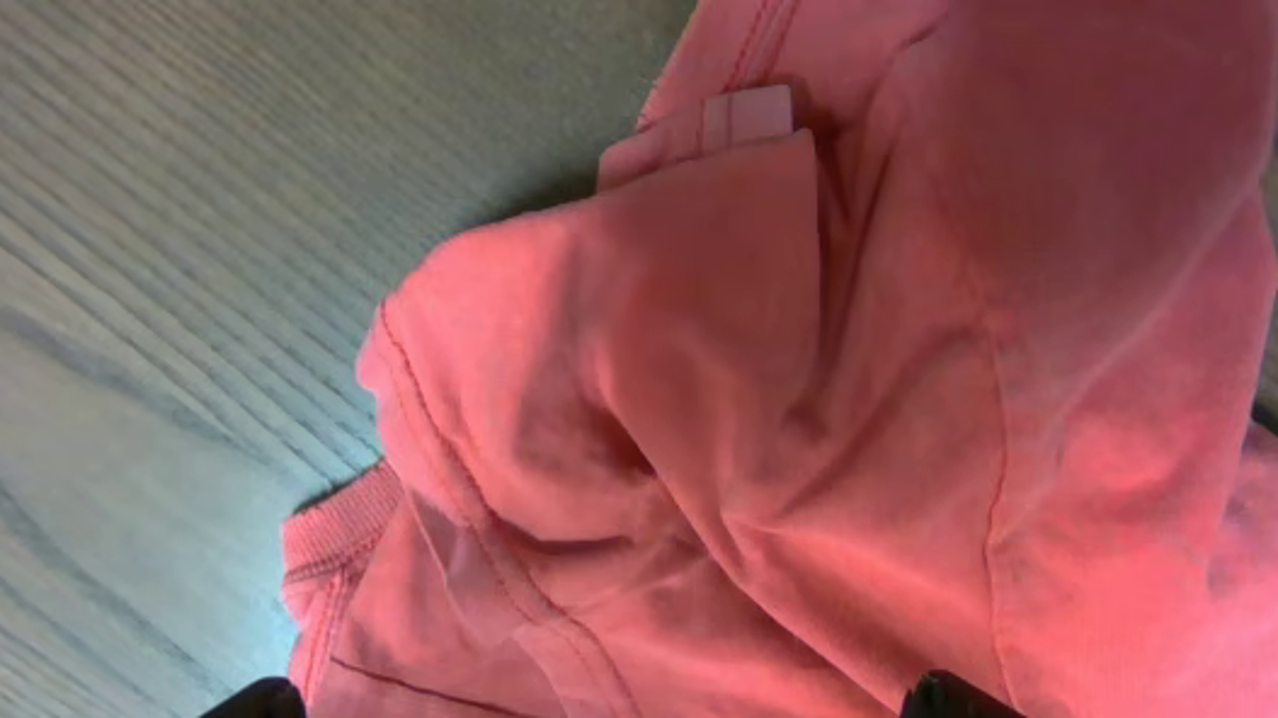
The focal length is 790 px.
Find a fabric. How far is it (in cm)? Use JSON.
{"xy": [796, 416], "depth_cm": 16.9}
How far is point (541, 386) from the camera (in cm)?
17.1
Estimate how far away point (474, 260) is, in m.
0.173
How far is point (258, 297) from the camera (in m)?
0.202
